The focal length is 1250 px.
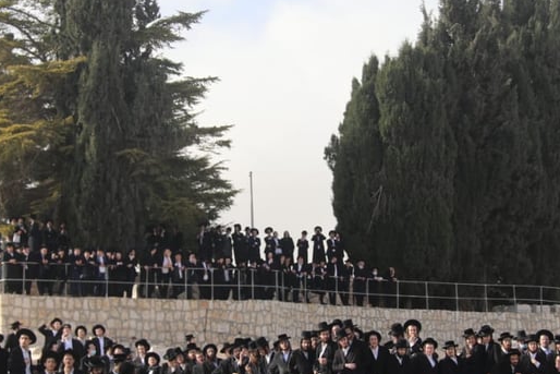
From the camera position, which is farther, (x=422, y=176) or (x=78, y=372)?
(x=422, y=176)

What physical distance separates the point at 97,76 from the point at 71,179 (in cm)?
217

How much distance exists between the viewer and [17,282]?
22182 mm

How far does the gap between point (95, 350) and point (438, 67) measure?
16595 millimetres

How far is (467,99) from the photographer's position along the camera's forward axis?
3107cm

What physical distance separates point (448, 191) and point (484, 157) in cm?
191

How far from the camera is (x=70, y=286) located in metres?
22.5

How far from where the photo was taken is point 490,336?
1683 cm

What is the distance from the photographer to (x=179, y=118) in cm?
2718

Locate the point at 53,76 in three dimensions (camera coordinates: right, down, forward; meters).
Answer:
(-4.71, -2.29, 26.02)

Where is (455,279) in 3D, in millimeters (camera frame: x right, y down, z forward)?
(4182, 2203, 29743)

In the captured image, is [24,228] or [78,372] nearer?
[78,372]

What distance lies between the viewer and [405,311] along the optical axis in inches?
1036

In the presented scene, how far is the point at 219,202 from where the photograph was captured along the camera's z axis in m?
27.0

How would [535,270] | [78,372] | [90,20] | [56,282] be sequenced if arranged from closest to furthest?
[78,372], [56,282], [90,20], [535,270]

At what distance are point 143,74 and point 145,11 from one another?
205cm

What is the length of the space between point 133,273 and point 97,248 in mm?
2238

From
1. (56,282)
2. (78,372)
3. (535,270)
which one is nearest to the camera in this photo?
(78,372)

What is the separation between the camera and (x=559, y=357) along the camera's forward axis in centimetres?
1687

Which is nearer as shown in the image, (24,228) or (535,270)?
(24,228)

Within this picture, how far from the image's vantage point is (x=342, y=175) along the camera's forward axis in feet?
98.1

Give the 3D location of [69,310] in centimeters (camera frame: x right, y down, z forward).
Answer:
(-376, 219, 2216)

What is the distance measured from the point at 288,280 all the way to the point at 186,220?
2888 millimetres
